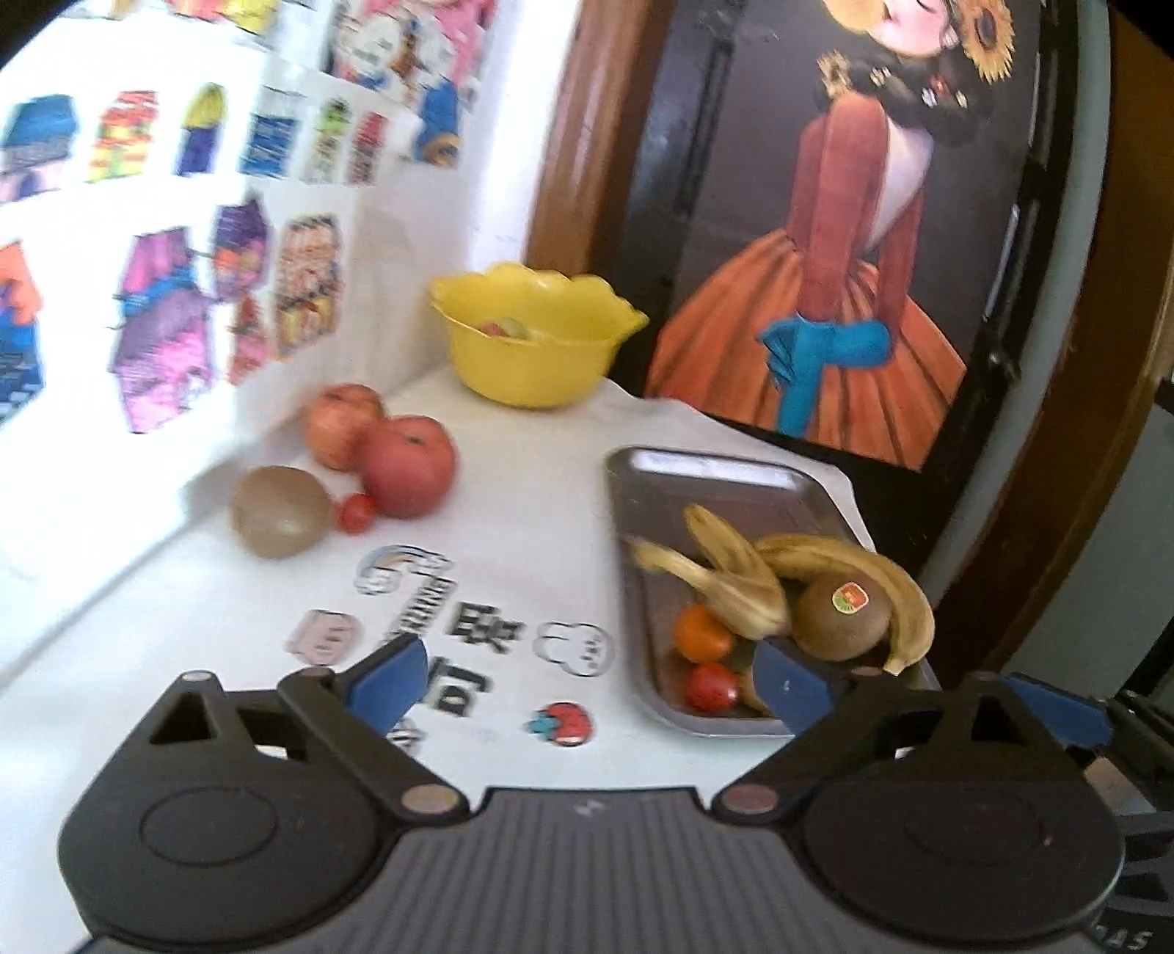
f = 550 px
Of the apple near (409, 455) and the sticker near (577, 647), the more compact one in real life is the sticker.
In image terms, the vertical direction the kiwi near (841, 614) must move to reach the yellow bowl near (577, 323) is up.
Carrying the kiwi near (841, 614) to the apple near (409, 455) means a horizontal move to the left in the frame.
